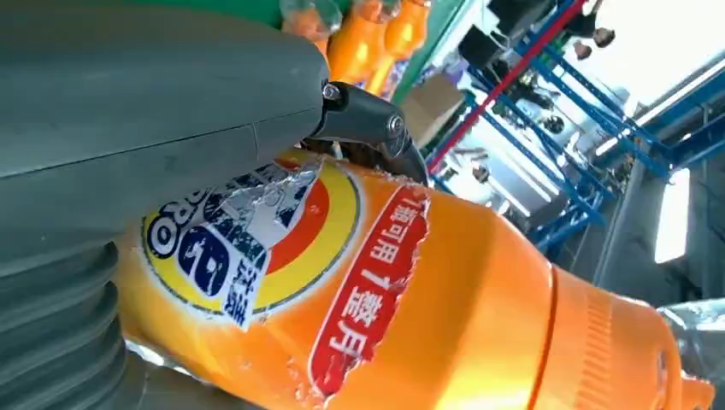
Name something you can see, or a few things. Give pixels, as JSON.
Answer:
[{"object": "torn label", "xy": [256, 230]}]

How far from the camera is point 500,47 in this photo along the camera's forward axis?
959 mm
